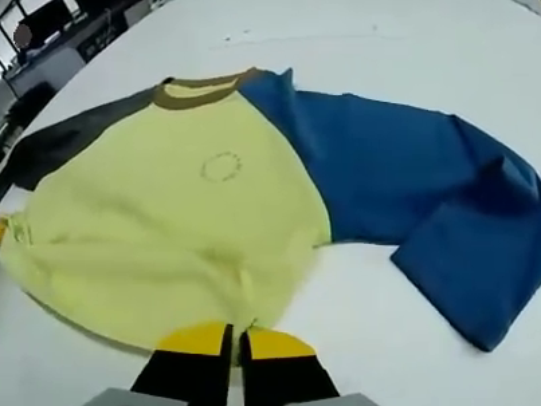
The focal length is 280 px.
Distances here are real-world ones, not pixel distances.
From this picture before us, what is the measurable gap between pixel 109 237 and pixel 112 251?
0.021 m

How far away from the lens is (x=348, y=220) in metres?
0.168

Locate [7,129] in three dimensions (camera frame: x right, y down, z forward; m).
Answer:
(-3.607, -1.035, 2.555)

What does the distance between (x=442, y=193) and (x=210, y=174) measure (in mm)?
171

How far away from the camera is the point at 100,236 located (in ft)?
0.659

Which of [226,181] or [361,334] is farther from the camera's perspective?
[226,181]

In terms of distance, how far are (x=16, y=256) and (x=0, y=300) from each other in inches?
2.55

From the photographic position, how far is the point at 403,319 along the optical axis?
0.132m

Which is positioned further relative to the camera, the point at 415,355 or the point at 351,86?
the point at 351,86

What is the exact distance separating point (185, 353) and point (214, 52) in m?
0.401

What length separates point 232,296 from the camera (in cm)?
14.5

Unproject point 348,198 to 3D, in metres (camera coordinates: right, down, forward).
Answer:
(0.050, -0.002, 0.177)

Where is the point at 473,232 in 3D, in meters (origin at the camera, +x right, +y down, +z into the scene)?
(0.128, 0.019, 0.144)

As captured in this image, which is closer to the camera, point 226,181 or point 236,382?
point 236,382

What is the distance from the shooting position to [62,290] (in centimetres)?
17.4

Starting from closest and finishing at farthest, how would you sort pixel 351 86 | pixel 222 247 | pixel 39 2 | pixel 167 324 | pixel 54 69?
pixel 167 324 < pixel 222 247 < pixel 351 86 < pixel 54 69 < pixel 39 2

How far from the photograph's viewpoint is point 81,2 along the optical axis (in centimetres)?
221.5

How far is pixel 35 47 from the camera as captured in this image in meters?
1.642

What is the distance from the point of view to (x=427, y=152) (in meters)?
0.187

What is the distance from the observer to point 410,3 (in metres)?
0.381

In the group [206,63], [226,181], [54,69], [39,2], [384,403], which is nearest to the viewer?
[384,403]

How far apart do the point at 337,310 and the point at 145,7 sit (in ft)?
8.651

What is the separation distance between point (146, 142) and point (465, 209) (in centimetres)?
28.4
